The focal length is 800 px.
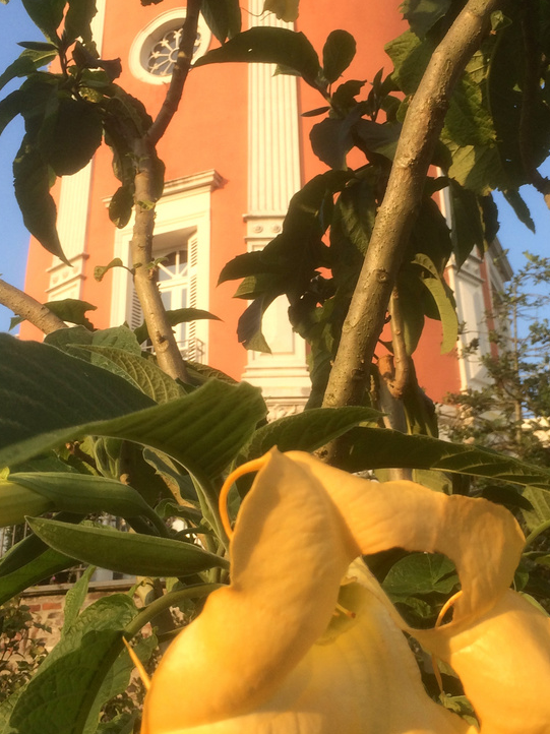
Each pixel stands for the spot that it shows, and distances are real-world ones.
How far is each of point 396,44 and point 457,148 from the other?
16 cm

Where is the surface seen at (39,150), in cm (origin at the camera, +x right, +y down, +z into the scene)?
(-34, -31, 118)

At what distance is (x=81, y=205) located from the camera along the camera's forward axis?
8.97m

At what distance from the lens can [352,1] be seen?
8.85 m

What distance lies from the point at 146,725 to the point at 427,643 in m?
0.10

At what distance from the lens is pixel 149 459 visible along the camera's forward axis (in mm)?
590

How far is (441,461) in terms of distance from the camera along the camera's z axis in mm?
433

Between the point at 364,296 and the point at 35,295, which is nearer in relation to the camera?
the point at 364,296

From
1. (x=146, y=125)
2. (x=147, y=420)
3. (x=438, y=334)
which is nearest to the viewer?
(x=147, y=420)

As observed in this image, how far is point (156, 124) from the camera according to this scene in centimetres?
110

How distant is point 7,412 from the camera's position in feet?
0.89

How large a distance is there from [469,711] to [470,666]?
199mm

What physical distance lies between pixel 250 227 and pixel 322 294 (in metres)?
7.20

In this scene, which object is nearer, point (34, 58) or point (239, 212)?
point (34, 58)

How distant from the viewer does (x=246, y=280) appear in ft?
3.87

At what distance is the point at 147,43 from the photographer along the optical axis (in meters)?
9.26

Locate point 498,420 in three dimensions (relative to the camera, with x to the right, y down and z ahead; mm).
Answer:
(1532, 366, 5446)

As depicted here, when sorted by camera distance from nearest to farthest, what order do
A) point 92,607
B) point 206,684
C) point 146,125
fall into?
1. point 206,684
2. point 92,607
3. point 146,125

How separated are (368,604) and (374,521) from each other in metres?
0.06

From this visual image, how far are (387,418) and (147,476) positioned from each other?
0.95ft

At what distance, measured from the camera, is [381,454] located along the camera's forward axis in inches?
17.8

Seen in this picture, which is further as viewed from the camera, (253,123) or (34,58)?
(253,123)

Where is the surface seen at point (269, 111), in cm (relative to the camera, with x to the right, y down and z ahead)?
(-5, -271, 851)
